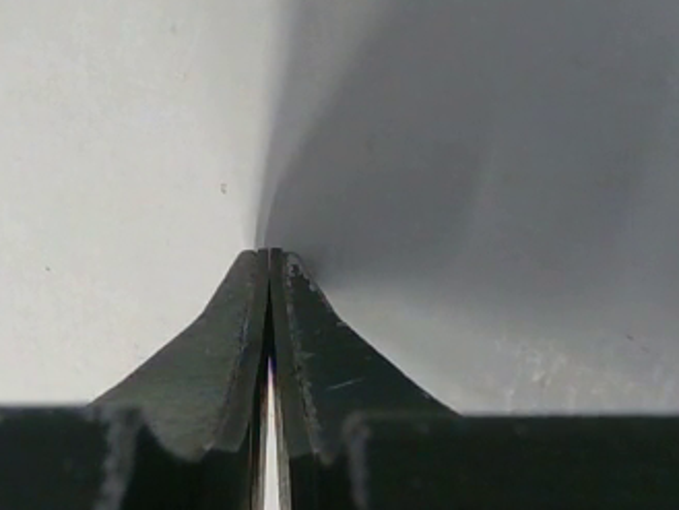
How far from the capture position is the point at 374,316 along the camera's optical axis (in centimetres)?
15.0

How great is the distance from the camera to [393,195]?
0.444ft

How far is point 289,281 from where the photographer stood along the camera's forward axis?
4.88 inches

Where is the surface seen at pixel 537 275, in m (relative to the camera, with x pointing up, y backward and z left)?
(-0.003, -0.128, -0.030)

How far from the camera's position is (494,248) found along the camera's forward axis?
0.426 ft

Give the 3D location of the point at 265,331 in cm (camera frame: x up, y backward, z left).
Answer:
(-1.0, -11.0, 1.0)

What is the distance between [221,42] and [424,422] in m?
0.116

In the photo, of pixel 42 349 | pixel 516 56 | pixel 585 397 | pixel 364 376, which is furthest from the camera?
pixel 42 349

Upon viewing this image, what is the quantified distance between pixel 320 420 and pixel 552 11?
0.213 ft

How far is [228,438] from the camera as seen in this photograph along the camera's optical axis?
0.070 m

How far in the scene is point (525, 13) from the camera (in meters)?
0.110

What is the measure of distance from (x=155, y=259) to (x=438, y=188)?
7.4 centimetres

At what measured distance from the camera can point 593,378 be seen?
0.131 meters

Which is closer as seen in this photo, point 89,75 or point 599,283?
point 599,283

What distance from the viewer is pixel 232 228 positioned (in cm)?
15.9

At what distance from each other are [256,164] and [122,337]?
2.83 inches

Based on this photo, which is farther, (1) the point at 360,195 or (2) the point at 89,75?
(2) the point at 89,75

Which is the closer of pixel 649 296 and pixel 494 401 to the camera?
pixel 649 296

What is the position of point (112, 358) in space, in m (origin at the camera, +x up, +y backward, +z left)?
(-0.026, -0.203, 0.057)

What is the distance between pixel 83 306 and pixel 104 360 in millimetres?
15

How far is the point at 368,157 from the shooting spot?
135mm

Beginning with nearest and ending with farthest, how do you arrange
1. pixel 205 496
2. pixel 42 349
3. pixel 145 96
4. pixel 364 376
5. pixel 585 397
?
1. pixel 205 496
2. pixel 364 376
3. pixel 585 397
4. pixel 145 96
5. pixel 42 349
